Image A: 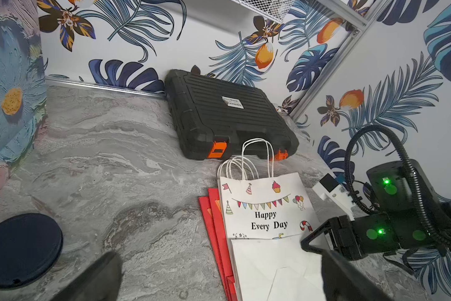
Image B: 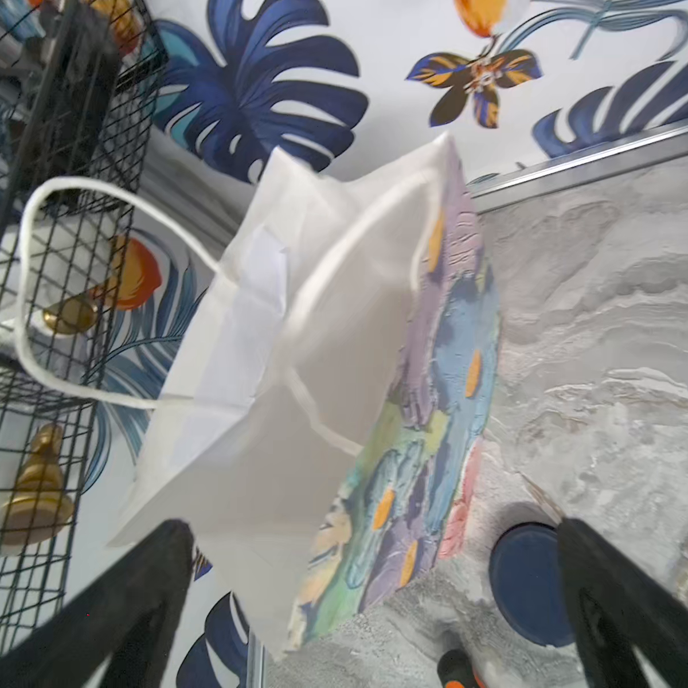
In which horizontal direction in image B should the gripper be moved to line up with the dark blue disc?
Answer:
right
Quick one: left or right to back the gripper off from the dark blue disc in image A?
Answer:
right
